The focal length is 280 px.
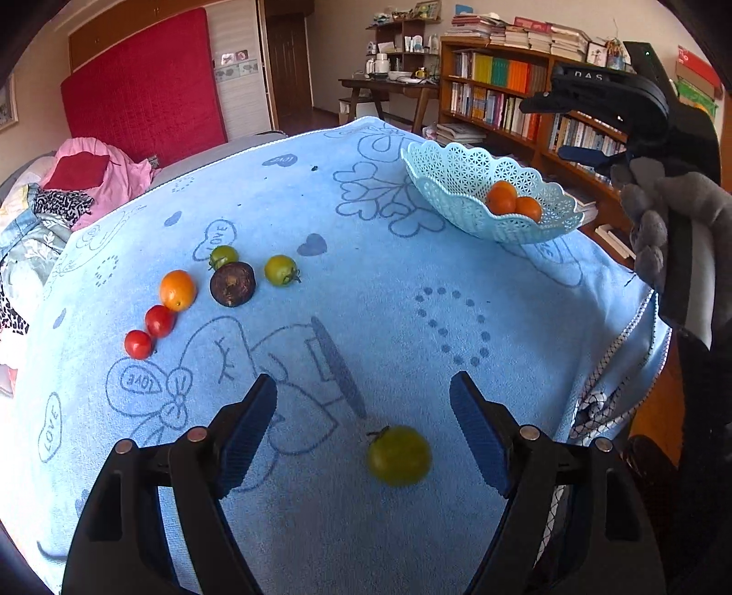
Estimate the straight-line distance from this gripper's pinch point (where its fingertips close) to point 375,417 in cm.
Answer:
5.2

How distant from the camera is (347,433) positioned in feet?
0.52

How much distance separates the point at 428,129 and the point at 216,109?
2.13 meters

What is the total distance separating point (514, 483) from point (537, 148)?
151.5 centimetres

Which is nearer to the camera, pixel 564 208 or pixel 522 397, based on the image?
pixel 522 397

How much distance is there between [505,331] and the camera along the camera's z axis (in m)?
0.20

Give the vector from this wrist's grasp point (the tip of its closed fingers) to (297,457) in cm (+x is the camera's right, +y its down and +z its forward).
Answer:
(-4.0, 5.9, 1.8)

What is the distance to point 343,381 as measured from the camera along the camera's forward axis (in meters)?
0.18

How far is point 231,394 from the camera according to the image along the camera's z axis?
0.575ft

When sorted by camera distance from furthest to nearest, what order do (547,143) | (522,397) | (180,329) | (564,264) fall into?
1. (547,143)
2. (564,264)
3. (180,329)
4. (522,397)

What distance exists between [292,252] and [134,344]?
175 millimetres

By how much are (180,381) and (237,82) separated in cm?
346.2

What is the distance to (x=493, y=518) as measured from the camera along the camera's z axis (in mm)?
115

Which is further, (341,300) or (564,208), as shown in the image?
(564,208)

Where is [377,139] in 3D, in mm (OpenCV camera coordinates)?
(27, -313, 481)

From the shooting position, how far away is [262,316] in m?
0.22

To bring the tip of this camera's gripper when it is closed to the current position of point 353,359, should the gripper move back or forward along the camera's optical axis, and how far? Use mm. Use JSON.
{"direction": "forward", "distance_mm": 64}

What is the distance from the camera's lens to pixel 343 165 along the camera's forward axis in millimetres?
402

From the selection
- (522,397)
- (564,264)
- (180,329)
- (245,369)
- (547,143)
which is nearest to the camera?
(522,397)

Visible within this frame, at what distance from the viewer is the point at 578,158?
185 mm

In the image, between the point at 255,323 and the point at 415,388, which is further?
the point at 255,323

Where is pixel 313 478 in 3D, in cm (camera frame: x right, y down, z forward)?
(-2.9, 10.4, 14.0)

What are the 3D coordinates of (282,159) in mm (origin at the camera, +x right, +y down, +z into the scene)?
(-146, -256, 447)

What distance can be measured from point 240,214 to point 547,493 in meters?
0.38

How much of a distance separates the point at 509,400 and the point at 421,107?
1.89m

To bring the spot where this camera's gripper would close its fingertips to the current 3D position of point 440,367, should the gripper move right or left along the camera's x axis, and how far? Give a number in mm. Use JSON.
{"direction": "right", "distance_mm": 54}

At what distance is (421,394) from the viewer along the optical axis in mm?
175
